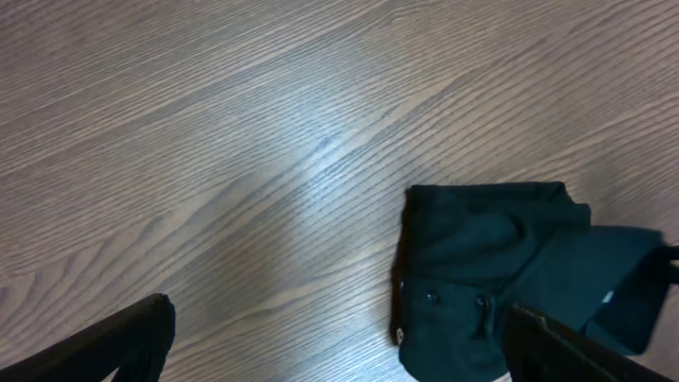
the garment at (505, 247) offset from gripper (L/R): Right by 0.144 m.
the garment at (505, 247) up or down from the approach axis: Down.
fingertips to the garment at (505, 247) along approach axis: 0.177 m.
